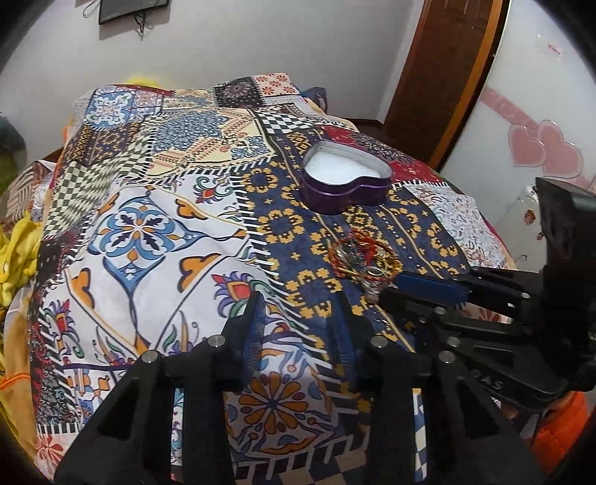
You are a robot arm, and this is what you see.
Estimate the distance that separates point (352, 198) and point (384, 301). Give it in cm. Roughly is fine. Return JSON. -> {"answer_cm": 11}
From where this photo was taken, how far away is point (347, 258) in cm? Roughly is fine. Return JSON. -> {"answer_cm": 19}
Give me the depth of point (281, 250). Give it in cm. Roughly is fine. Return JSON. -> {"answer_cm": 19}
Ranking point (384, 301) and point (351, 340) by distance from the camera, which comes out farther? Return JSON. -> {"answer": "point (384, 301)"}
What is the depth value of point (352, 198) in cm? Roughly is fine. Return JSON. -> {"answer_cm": 22}
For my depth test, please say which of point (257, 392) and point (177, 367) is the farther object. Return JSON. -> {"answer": "point (257, 392)"}
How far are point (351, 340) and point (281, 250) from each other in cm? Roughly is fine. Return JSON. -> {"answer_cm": 12}
